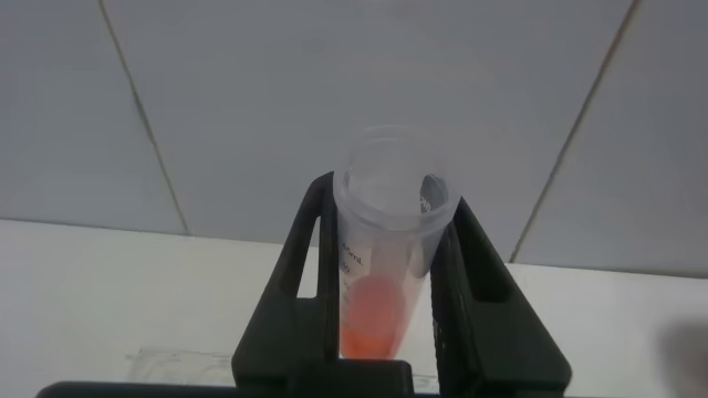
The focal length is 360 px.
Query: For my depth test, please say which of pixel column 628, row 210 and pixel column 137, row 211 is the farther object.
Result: pixel column 137, row 211
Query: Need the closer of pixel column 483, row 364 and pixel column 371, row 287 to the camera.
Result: pixel column 483, row 364
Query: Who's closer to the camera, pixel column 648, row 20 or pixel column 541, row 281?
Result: pixel column 648, row 20
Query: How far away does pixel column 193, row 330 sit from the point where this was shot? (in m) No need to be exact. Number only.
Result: 0.36
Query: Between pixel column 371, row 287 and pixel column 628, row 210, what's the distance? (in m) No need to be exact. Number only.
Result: 0.38
